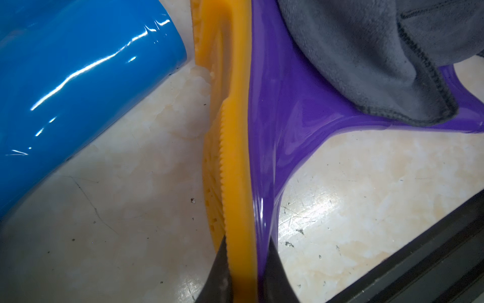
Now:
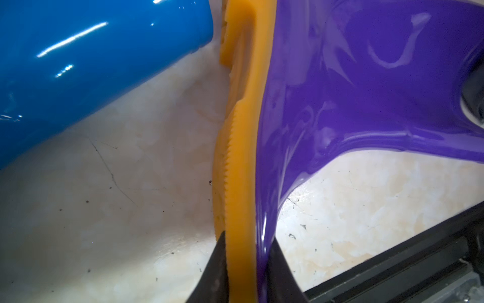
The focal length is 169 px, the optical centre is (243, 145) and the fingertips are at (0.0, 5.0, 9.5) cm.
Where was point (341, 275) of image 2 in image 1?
[356, 283]
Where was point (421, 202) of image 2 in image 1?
[433, 182]
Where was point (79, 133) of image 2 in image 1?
[63, 175]
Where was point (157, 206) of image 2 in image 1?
[142, 234]
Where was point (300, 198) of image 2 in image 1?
[290, 201]
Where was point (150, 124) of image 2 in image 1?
[127, 154]
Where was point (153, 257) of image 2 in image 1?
[141, 290]
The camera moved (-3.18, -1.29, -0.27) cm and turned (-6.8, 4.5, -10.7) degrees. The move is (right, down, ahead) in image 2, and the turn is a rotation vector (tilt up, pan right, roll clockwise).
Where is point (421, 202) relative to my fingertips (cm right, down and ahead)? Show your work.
Same point in image 1: (433, 182)
Lens distortion: small
Without the rotation = (433, 182) rotated by (6.8, -4.5, 10.7) degrees = (394, 189)
Parallax in x = 394 - 421 = -27 px
Pixels from centre = 394 - 243 = 151 px
Depth = (focal length × move right - pixels from centre × move ahead) / parallax = (169 × (-3.18) - 151 × (-0.27)) / (-27) = (-537.42 - (-40.77)) / (-27) = -496.65 / (-27) = 18.4 cm
Right of the camera ≈ 19.4 cm
Down from the camera ≈ 5.8 cm
From the fingertips = (right, down, depth) - fingertips = (19.4, 5.8, 18.4) - (0.0, 5.0, 9.5) = (19.4, 0.8, 8.9) cm
Between the fingers? no
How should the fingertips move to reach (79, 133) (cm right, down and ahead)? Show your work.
Same point in image 1: (63, 175)
Lens distortion: small
Without the rotation = (63, 175) rotated by (6.8, -4.5, 10.7) degrees = (32, 118)
Parallax in x = 32 - 79 = -47 px
Pixels from centre = 32 - 243 = -211 px
Depth = (focal length × move right - pixels from centre × move ahead) / parallax = (169 × (-3.18) - (-211) × (-0.27)) / (-47) = (-537.42 - 56.97) / (-47) = -594.39 / (-47) = 12.6 cm
Right of the camera = (x - centre x) × depth / focal length = (79 - 243) × 12.6 / 169 = -12.2 cm
Down from the camera = (y - centre y) × depth / focal length = (133 - 145) × 12.6 / 169 = -0.9 cm
From the fingertips = (right, down, depth) - fingertips = (-12.2, -0.9, 12.6) - (0.0, 5.0, 9.5) = (-12.2, -5.9, 3.1) cm
Between the fingers? no
